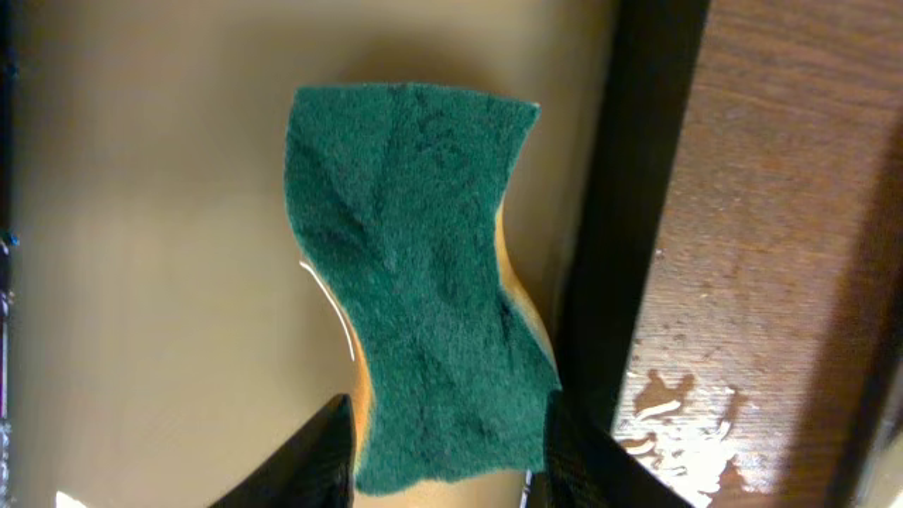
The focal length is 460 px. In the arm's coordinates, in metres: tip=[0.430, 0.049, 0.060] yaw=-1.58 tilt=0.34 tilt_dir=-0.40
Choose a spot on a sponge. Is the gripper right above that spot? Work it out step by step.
Sponge: pixel (402, 150)
Going straight down, the gripper lands at: (434, 359)
Error right in the picture ≈ -0.009 m
Error up in the picture ≈ 0.056 m
Picture right, in the arm's axes = (cos(yaw), sin(yaw)) = (cos(-1.58), sin(-1.58)) = (-0.009, -1.000)
Picture up, in the arm's axes = (-sin(yaw), cos(yaw)) = (1.000, -0.009)
Move = error right * picture right + error up * picture up = -0.009 * (-0.009, -1.000) + 0.056 * (1.000, -0.009) = (0.056, 0.008) m
Goal = tip + move = (0.430, 0.049) + (0.056, 0.008) = (0.486, 0.057) m
Length of the move = sqrt(0.056^2 + 0.008^2) = 0.057 m
Lined up (within 0.02 m)? 0.057 >= 0.02, so no
